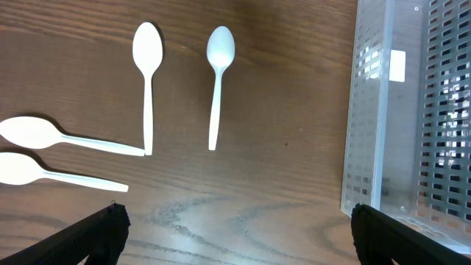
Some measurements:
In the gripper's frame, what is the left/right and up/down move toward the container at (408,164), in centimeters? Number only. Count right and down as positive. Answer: (24.3, 11.6)
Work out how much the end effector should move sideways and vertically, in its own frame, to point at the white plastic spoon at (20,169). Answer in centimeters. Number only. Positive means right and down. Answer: (-26.6, 9.6)
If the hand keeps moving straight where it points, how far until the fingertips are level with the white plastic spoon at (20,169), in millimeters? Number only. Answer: 169
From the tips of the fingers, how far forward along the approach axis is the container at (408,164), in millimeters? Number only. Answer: 213
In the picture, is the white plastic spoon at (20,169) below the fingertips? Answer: no
